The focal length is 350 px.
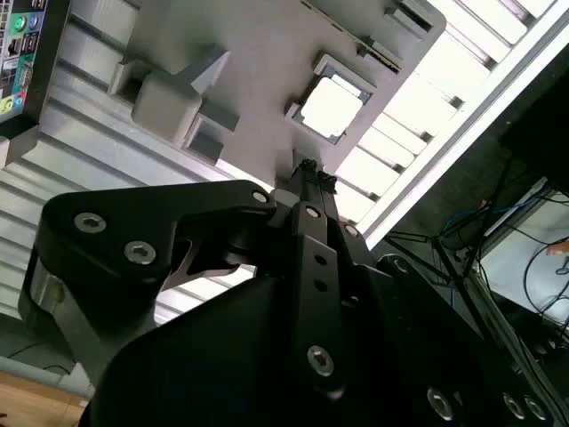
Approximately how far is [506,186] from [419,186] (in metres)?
1.137

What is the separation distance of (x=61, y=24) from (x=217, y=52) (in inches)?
4.96

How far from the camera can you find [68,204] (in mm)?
76

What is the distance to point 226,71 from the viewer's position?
12.01 inches

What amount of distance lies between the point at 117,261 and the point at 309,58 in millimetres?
273

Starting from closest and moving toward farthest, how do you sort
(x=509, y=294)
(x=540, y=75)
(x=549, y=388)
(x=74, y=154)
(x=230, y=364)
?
(x=230, y=364)
(x=74, y=154)
(x=549, y=388)
(x=540, y=75)
(x=509, y=294)

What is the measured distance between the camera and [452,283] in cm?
111.2

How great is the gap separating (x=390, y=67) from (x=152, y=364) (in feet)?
0.928

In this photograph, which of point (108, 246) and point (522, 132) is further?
point (522, 132)

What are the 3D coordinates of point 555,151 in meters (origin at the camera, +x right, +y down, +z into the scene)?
(0.810, -0.179, 1.036)

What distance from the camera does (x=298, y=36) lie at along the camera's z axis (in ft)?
0.948

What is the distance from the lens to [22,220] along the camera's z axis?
40.2cm

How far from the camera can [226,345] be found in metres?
0.066

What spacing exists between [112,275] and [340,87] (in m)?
0.270

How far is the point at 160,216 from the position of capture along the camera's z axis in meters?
0.087

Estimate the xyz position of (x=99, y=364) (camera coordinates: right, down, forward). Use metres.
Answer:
(-0.033, 0.027, 0.063)

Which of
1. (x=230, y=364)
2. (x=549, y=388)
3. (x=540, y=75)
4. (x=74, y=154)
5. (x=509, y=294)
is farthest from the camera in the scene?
(x=509, y=294)

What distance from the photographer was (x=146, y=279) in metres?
0.069

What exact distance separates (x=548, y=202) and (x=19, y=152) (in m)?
1.423

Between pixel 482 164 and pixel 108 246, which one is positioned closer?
pixel 108 246

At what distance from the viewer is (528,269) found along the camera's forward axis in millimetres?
1345

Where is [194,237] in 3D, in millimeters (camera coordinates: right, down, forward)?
(-25, 7, 101)
